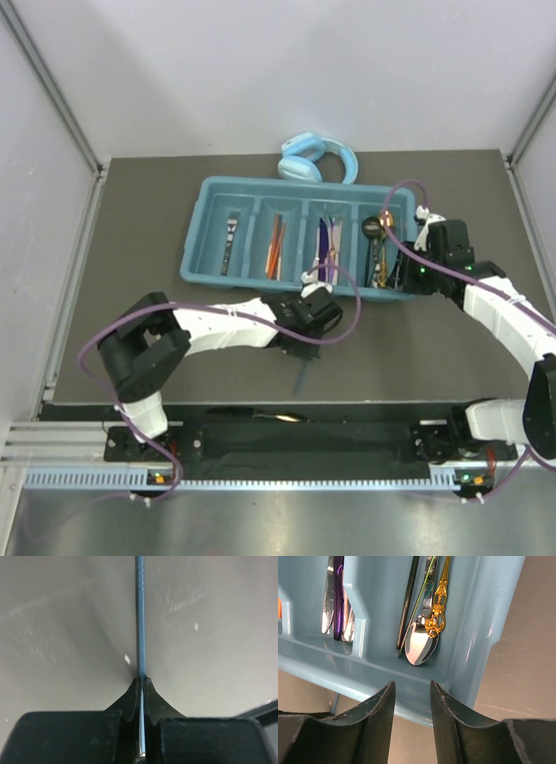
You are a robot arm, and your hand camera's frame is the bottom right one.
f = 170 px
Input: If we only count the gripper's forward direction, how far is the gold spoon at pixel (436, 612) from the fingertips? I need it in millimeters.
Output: Approximately 93 mm.
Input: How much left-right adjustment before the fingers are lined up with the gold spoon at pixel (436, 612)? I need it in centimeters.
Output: 2.7 cm right, approximately.
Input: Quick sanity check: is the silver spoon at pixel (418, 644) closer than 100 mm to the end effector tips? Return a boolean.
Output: True
